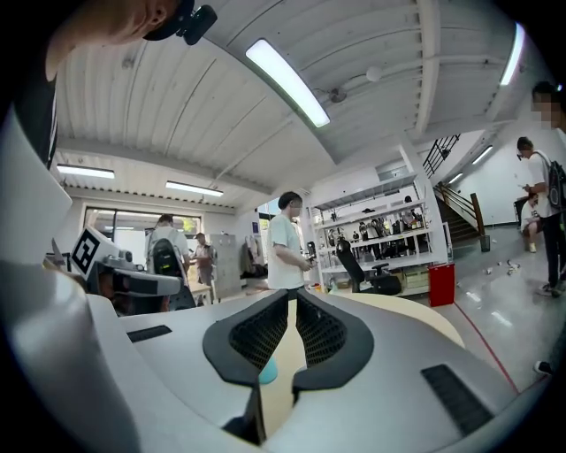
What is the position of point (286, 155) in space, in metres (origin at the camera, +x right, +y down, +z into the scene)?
(-0.071, -1.365, 2.397)

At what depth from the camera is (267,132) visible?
5.810ft

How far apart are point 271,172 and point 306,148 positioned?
0.99 meters

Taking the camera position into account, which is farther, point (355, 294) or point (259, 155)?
point (259, 155)

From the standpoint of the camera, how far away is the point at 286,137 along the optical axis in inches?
76.59

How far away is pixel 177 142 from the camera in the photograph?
4.802 ft

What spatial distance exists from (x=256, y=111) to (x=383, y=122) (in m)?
2.08

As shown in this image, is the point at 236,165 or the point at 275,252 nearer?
the point at 275,252

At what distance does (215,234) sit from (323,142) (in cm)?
359.2

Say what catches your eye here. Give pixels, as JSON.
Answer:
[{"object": "teal vessel", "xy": [268, 371]}]

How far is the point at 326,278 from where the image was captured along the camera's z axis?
8.274ft

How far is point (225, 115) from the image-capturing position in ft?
4.38

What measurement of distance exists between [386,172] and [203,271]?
30.646ft

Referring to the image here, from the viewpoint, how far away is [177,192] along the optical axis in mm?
2827

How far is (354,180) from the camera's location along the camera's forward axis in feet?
23.29

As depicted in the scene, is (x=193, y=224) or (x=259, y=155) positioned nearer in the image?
(x=259, y=155)

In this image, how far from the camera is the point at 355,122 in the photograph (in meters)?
1.72

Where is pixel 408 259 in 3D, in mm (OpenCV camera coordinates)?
(1874, 537, 1665)
